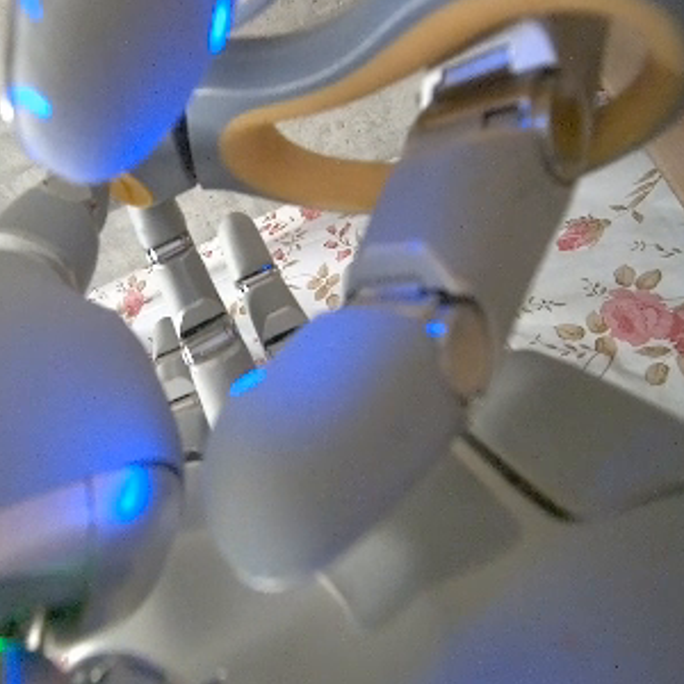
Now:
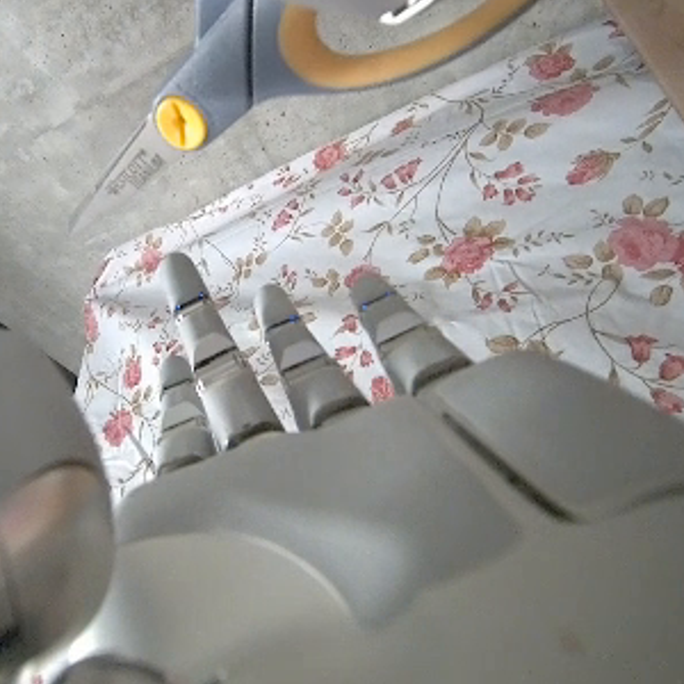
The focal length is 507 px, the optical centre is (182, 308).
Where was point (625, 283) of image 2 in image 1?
[619, 359]
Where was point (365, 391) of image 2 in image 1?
hidden
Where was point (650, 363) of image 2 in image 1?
hidden
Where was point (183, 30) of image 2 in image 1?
hidden
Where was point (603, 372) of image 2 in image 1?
hidden
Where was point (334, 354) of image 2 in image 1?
hidden
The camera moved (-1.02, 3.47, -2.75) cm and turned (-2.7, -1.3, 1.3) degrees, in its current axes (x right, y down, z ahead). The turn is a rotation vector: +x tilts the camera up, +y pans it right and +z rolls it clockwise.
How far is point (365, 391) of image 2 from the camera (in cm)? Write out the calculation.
Same point in image 1: hidden, so can't triangulate
Depth by eye: about 58.6 cm
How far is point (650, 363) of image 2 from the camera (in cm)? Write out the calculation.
Same point in image 1: hidden, so can't triangulate
Depth by eye: about 44.9 cm
